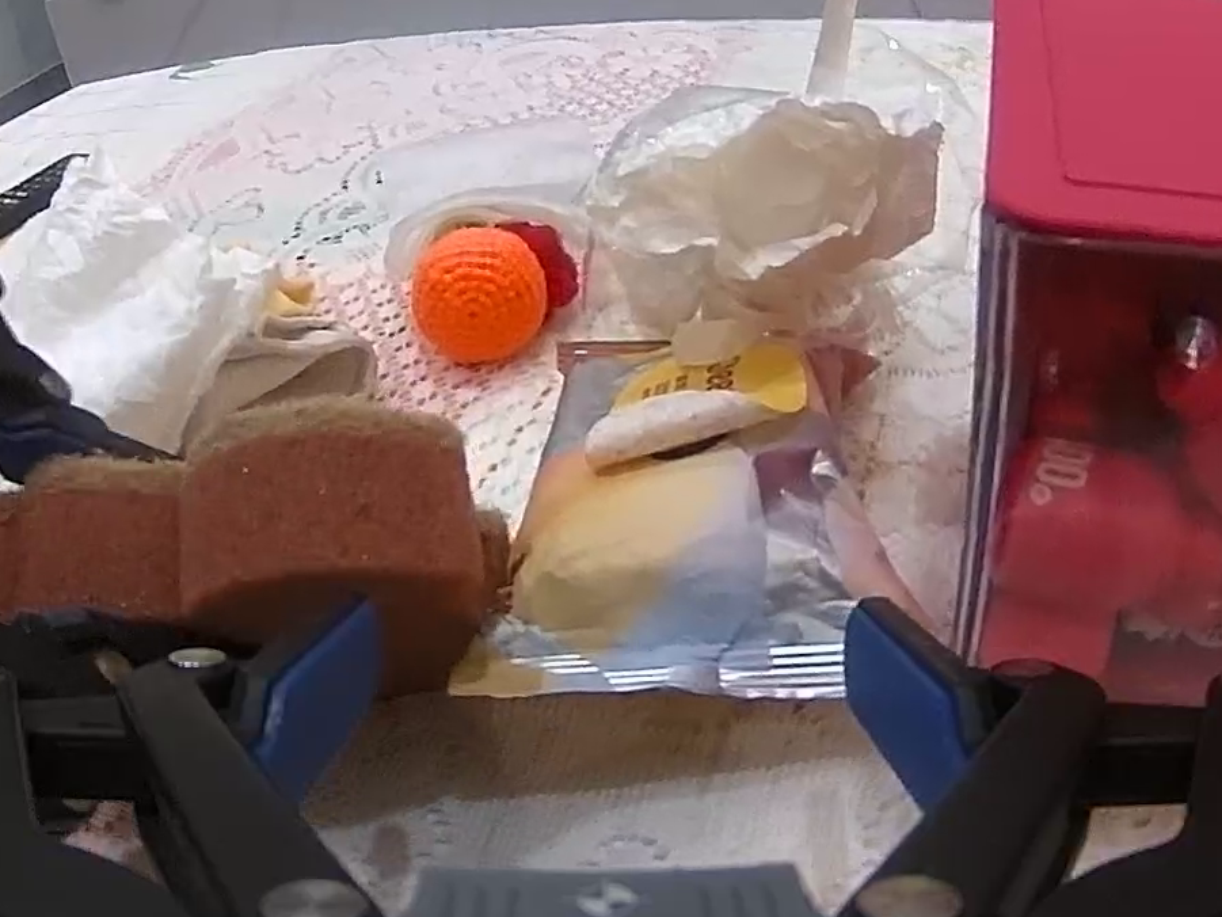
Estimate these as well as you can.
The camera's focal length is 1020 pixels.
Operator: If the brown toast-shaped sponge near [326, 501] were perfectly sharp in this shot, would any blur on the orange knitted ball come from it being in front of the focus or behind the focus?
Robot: behind the focus
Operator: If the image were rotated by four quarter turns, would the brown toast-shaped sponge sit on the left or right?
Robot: left
